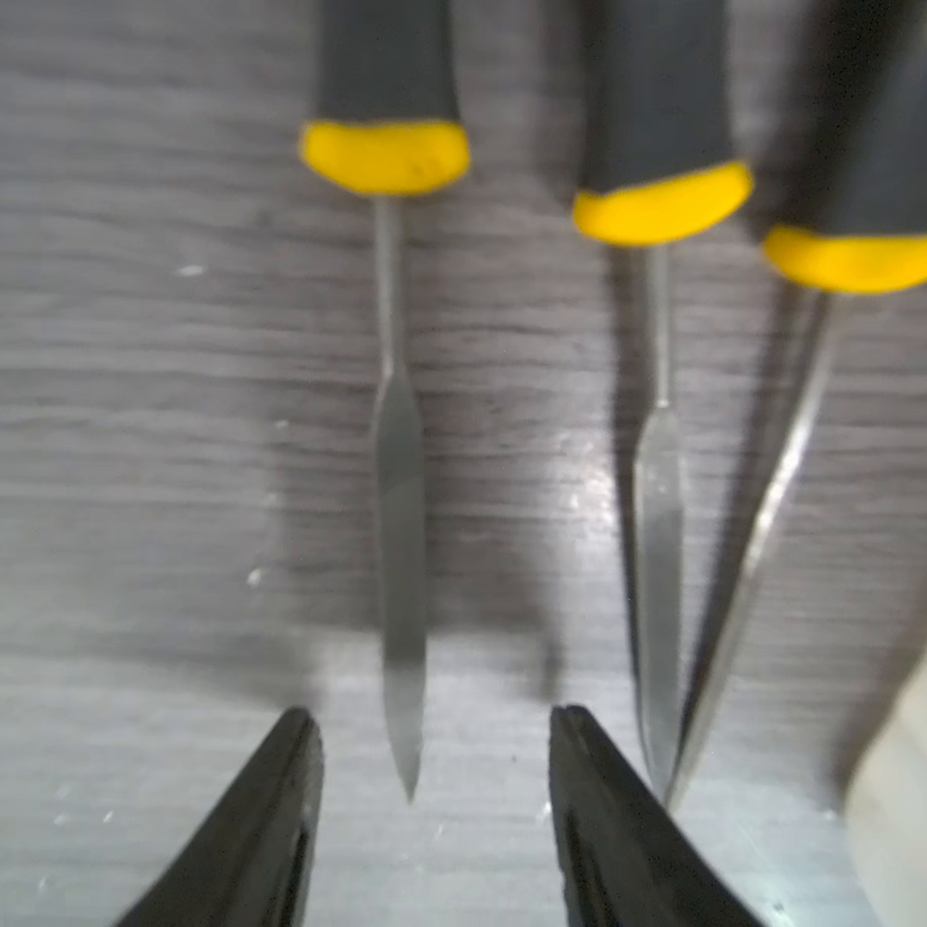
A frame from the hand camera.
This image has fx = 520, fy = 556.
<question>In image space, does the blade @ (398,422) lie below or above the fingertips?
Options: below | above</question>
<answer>above</answer>
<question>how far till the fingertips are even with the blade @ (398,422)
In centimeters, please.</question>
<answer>0.6 cm</answer>
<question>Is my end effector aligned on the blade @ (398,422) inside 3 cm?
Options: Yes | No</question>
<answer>No</answer>
